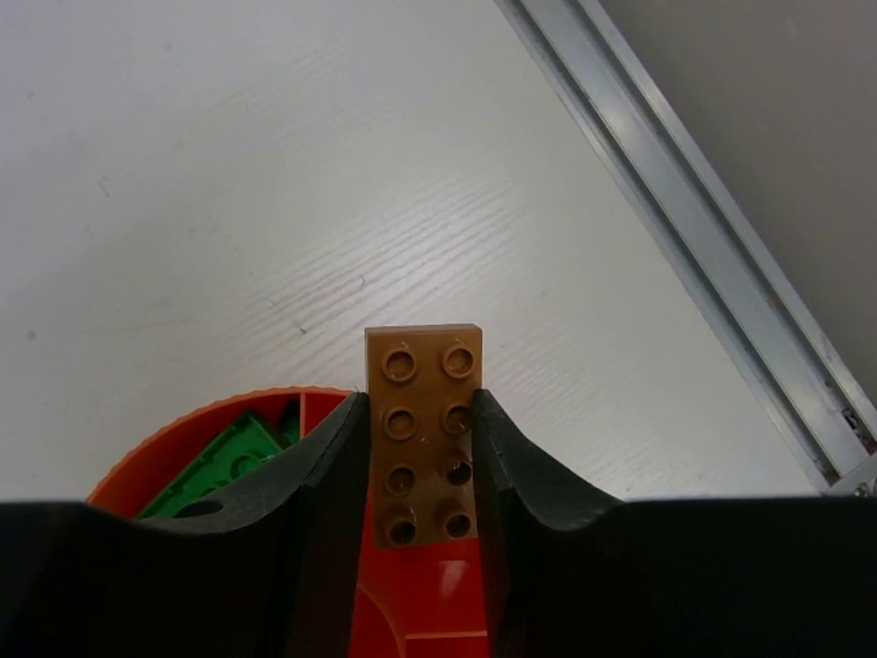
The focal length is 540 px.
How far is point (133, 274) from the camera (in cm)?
25.6
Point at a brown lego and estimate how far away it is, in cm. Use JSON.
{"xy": [425, 369], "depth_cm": 14.6}
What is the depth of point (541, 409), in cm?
26.6
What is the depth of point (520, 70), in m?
0.28
